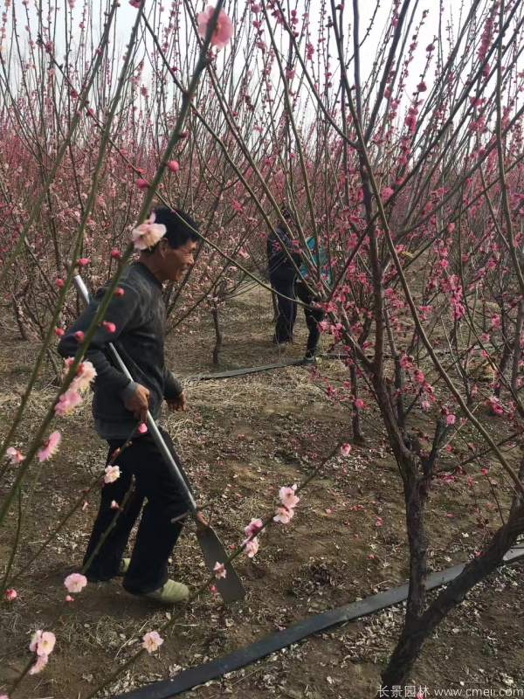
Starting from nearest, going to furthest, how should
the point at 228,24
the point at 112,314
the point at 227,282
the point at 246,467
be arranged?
1. the point at 228,24
2. the point at 112,314
3. the point at 246,467
4. the point at 227,282

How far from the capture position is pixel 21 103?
480cm

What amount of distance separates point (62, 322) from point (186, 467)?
5.12 feet

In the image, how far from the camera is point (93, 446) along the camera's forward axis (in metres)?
3.60

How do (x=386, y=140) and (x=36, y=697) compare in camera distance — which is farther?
(x=386, y=140)

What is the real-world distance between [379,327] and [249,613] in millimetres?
1463

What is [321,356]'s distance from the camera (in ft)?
18.5

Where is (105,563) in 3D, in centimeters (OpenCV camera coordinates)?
(-69, 94, 234)

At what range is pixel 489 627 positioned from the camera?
2205 millimetres

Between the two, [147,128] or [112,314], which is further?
[147,128]

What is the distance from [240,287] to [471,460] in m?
7.33

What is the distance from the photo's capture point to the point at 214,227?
17.7 ft

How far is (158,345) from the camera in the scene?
2.10m

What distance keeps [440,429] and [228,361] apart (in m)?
3.94

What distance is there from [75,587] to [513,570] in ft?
7.06

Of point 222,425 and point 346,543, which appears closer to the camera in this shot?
point 346,543

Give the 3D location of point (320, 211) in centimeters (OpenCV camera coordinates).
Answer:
(49, -117, 451)

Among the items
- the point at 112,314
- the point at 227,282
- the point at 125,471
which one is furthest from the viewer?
the point at 227,282

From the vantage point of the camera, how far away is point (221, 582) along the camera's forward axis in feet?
7.35

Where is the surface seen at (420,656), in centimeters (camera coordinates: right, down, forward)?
(62, 119, 206)

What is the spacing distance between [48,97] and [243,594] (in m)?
3.71

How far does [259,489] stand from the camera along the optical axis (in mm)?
3195

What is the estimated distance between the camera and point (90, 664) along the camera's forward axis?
200 centimetres
